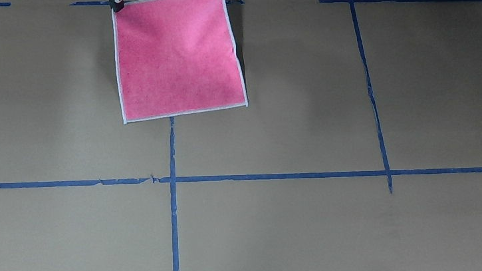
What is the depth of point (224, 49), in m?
0.91
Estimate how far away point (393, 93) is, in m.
0.92
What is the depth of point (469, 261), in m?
0.80
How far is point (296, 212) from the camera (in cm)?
81.7
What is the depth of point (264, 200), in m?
0.82
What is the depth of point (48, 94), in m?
0.89
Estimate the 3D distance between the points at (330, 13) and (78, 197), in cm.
65.2
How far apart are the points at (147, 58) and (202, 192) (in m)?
0.29
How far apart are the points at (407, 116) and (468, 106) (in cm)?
13.1
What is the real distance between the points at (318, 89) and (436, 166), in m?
0.26
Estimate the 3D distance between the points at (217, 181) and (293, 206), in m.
0.14
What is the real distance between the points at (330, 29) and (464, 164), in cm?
37.5
